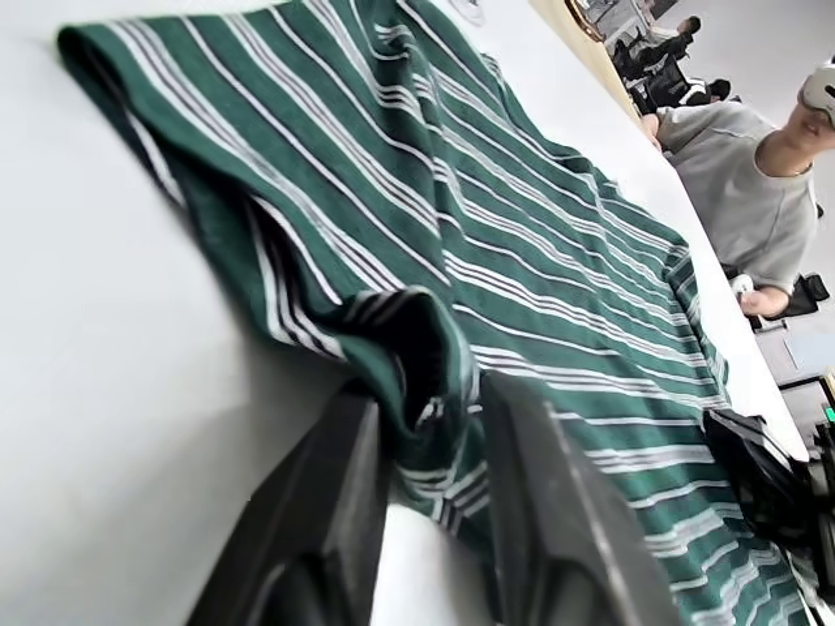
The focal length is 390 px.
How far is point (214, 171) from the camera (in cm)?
9.1
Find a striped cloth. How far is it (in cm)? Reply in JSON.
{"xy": [369, 188], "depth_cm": 12.7}
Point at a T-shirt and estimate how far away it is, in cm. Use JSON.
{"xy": [758, 218], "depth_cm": 99.4}
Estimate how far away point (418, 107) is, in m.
0.151
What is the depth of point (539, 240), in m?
0.202
